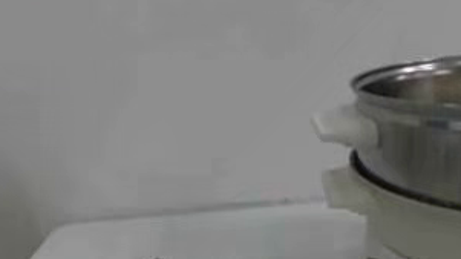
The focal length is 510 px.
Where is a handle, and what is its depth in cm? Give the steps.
Pixel: (343, 126)
Edge pixels: (313, 126), (375, 126)
Size in pixels = 375 − 313 = 62 px
True size ≈ 5.3 cm
Depth = focal length × true size ÷ size in pixels = 510 × 5.3 ÷ 62 = 43.6 cm
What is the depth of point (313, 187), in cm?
77.2
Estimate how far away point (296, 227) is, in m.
0.685
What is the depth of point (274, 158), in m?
0.759
